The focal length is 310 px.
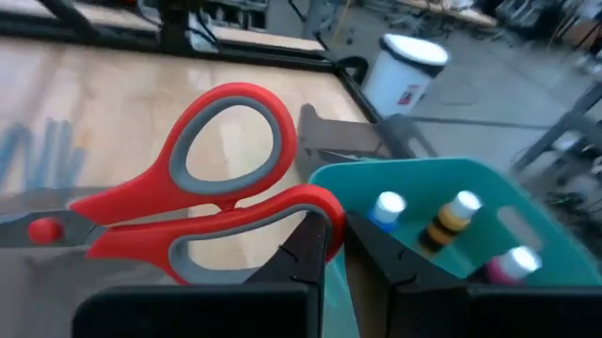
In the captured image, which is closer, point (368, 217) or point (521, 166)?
point (368, 217)

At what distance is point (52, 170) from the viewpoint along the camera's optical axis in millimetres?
346

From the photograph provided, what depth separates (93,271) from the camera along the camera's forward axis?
282 millimetres

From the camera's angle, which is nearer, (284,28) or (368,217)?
(368,217)

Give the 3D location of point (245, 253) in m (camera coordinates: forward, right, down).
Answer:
(0.339, -0.063, 0.092)

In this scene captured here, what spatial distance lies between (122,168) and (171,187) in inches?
12.61

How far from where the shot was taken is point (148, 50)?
57.7cm

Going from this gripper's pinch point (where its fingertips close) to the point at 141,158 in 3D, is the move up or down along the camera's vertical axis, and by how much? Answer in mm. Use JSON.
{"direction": "up", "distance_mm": 36}

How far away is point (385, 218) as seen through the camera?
1.025 feet

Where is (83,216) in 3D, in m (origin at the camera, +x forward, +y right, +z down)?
(0.116, -0.085, 0.018)

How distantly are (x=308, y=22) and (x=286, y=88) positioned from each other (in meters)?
2.265

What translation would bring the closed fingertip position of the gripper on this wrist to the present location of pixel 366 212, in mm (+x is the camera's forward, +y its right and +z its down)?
(252, 65, 31)

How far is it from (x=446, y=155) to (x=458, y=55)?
2702 mm

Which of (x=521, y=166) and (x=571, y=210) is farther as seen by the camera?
(x=521, y=166)

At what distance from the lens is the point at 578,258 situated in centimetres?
30.6

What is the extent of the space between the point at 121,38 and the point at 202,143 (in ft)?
0.957

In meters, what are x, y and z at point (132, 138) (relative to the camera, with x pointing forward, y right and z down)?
(0.415, -0.235, -0.045)

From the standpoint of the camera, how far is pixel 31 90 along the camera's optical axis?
427 millimetres

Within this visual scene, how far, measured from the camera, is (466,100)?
316.8 centimetres

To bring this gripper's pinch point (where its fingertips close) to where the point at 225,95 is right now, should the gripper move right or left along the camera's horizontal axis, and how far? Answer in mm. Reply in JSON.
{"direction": "left", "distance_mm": 36}

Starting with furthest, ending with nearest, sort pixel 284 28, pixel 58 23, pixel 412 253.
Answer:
pixel 284 28, pixel 58 23, pixel 412 253

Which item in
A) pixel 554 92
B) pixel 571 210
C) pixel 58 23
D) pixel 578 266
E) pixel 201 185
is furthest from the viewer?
pixel 554 92

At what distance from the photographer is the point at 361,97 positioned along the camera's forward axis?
65.9 cm

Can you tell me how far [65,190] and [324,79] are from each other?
54.1 cm

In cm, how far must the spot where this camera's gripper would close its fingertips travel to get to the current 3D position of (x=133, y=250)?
7.8

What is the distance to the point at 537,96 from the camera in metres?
3.857

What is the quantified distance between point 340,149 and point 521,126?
11.167 feet
